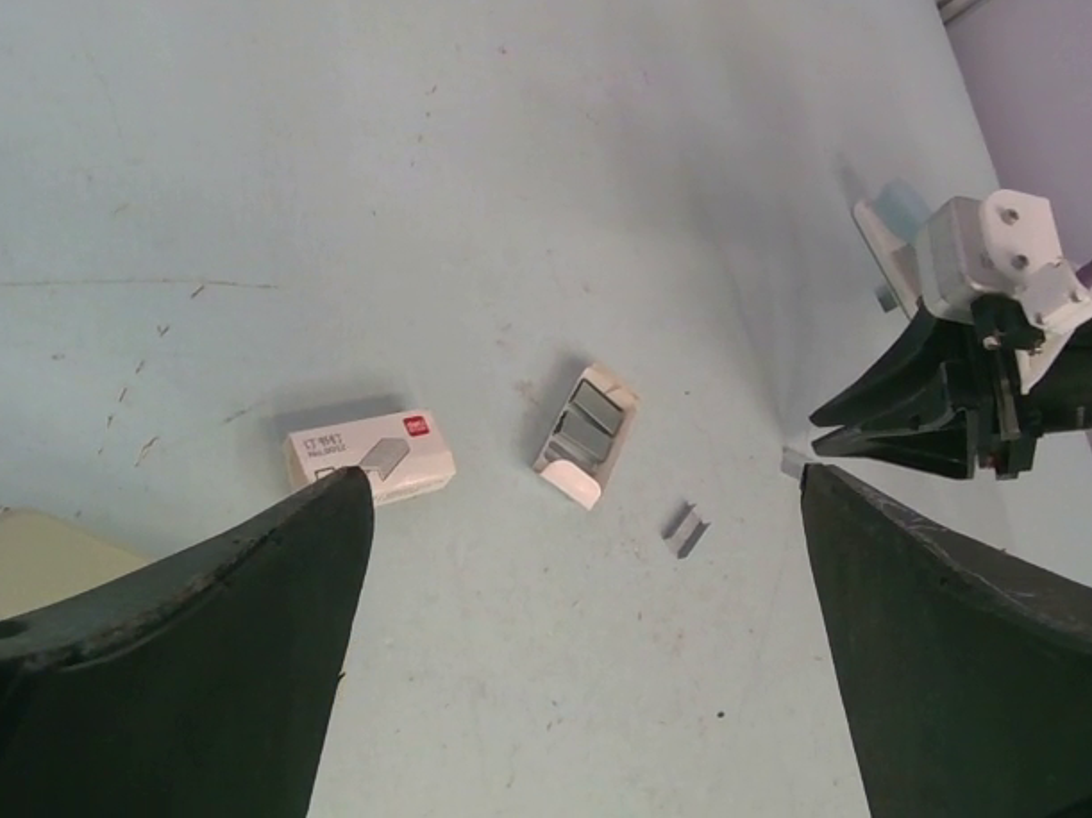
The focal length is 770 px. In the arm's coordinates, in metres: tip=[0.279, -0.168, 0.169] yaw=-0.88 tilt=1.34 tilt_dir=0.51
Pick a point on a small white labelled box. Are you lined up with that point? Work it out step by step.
Small white labelled box: at (392, 443)
Spot straight below the gripper: (322, 589)
Gap right in the image ~ 0.012 m
Gap up in the image ~ 0.050 m
Image right, in the arm's axes = (cos(yaw), sin(yaw)) = (cos(-0.88), sin(-0.88)) = (0.637, -0.771)
Image up, in the arm's axes = (-sin(yaw), cos(yaw)) = (0.771, 0.637)
Move = gap right * image right + gap up * image up = 0.012 * (0.637, -0.771) + 0.050 * (0.771, 0.637) = (0.046, 0.023) m
Target = tip + move = (0.279, -0.168) + (0.046, 0.023) = (0.325, -0.145) m
Length of the move = sqrt(0.046**2 + 0.023**2) = 0.051 m
Lined up (within 0.02 m)? 0.051 >= 0.02, so no
